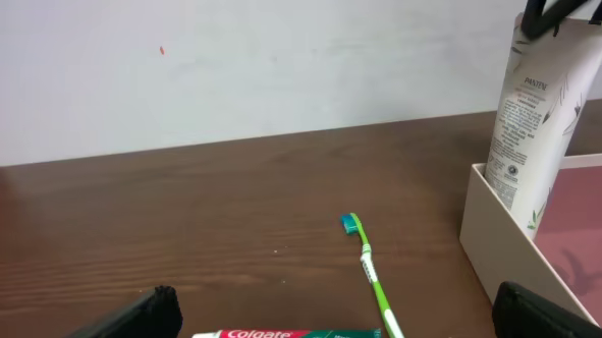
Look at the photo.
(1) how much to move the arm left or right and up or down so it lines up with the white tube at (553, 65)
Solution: 5.7 inches to the right and 1.9 inches up, roughly.
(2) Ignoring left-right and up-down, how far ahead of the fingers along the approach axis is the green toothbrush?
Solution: About 9.7 inches.
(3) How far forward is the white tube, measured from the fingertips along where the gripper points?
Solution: It's 6.0 inches.
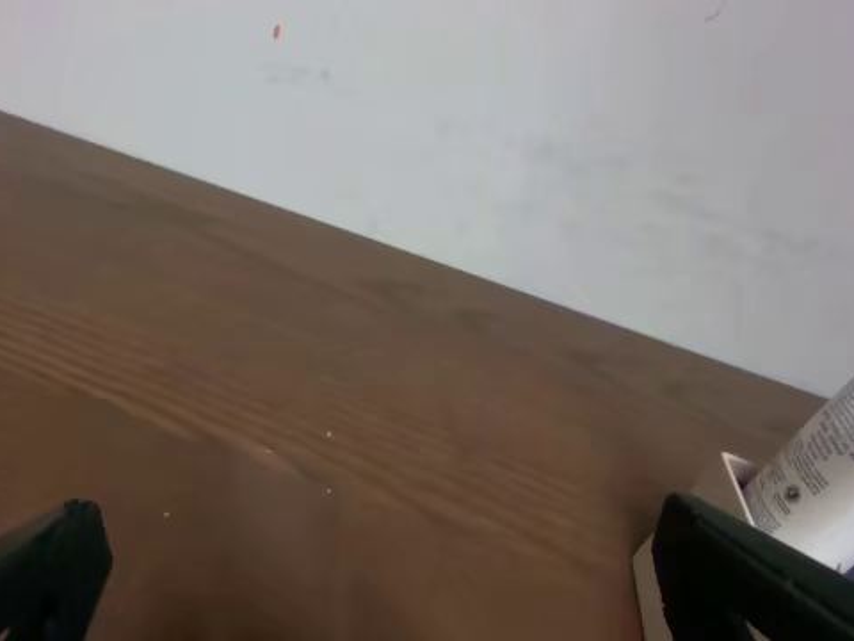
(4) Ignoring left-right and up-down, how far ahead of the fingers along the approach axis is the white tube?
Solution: About 4.2 inches.
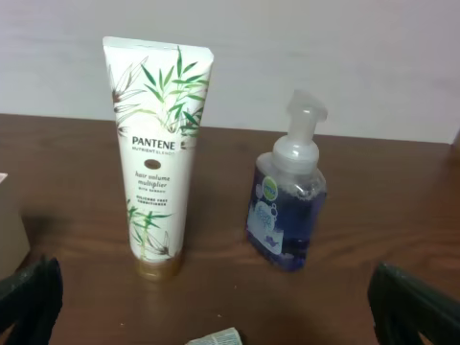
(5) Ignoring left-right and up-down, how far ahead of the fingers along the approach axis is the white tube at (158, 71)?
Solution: About 5.8 inches.
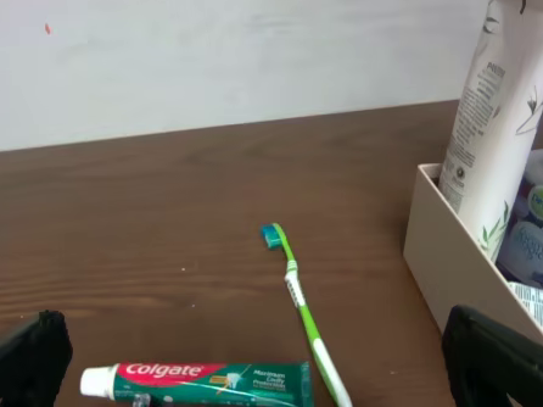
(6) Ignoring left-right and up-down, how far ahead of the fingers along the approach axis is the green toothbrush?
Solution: About 9.7 inches.
